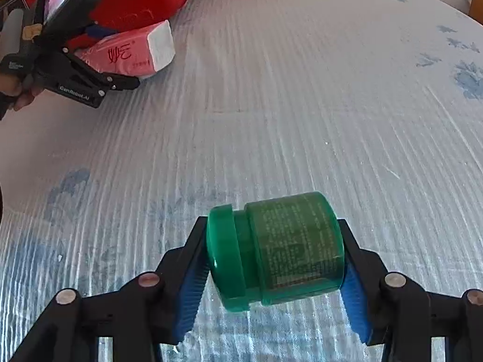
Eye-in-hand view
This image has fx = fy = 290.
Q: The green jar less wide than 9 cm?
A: Yes.
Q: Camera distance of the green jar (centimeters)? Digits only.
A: 9.4
